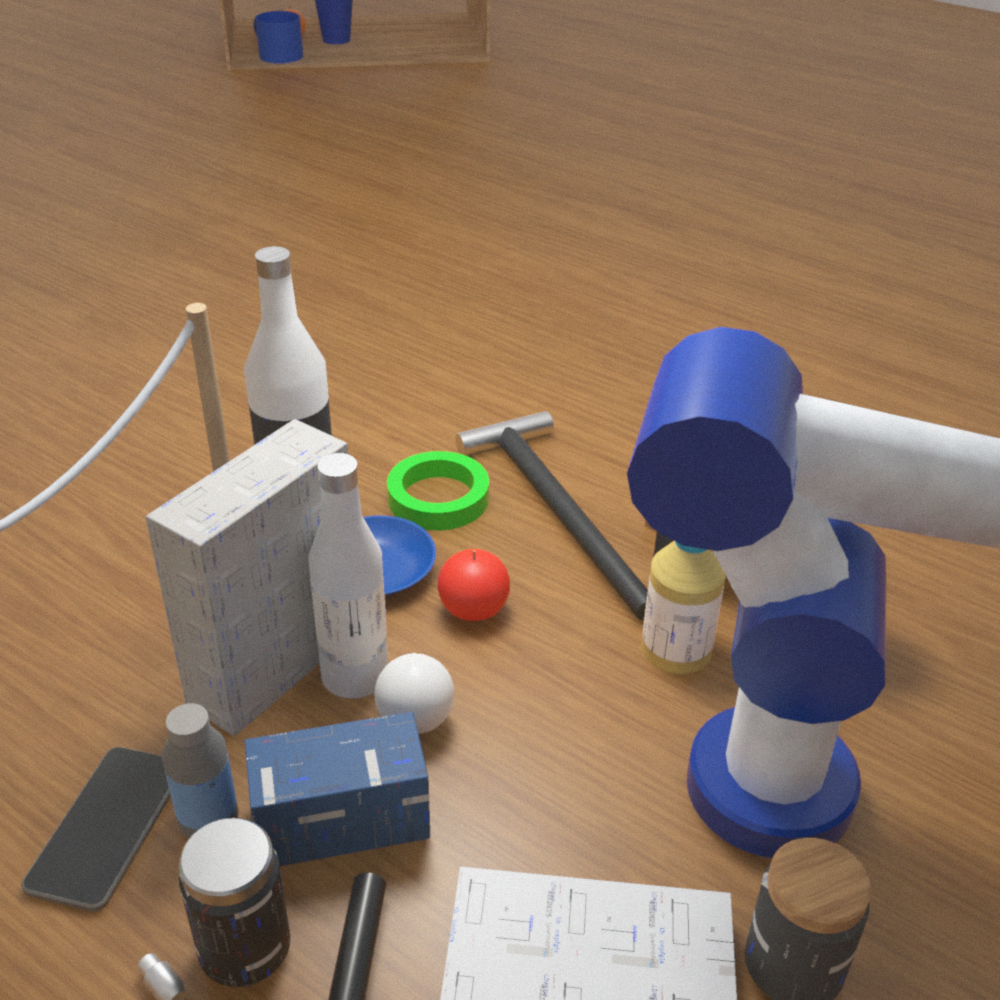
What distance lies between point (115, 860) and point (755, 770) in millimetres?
488

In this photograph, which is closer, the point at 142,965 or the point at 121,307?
the point at 142,965

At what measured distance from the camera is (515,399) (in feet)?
4.639

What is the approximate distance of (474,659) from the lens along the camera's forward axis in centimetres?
107.4

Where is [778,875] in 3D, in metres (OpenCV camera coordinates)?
(0.183, 0.246, 0.777)

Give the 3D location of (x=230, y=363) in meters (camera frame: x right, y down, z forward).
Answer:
(-0.334, -0.169, 1.468)

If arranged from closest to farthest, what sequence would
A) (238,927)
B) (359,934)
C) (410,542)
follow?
1. (238,927)
2. (359,934)
3. (410,542)

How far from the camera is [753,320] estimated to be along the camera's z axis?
157.4 centimetres

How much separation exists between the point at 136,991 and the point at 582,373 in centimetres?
88.6

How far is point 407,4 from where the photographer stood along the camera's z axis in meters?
2.705

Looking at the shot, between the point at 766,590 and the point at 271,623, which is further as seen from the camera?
the point at 271,623

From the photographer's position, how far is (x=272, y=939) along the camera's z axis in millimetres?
805

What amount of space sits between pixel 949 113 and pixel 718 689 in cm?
158.9

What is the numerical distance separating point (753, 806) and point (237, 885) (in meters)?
0.392

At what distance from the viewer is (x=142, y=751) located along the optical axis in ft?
3.200

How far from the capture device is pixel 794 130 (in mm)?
2121

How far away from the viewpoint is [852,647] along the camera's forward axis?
30.58 inches
